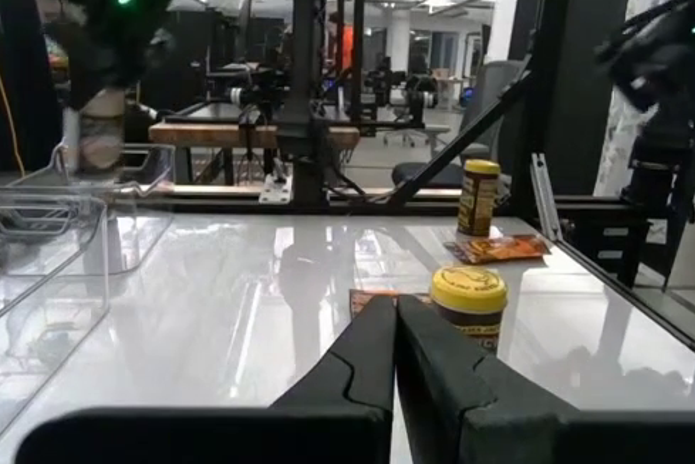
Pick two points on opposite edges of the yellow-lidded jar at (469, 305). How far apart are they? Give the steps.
Actual span ≈ 4.3 cm
Edge pixels: (432, 298), (502, 313)
Span in pixels = √((502 − 432)² + (313 − 298)²) = 72 px
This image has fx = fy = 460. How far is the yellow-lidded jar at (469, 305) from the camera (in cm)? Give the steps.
Distance from the camera = focal length × actual span ÷ span in pixels = 460 × 4.3 ÷ 72 = 27.5 cm
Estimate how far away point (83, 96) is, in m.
0.480
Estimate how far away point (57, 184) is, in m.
0.511
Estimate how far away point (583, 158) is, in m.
3.299
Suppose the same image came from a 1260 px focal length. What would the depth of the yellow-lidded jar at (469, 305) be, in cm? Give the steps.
Distance from the camera = focal length × actual span ÷ span in pixels = 1260 × 4.3 ÷ 72 = 75.2 cm
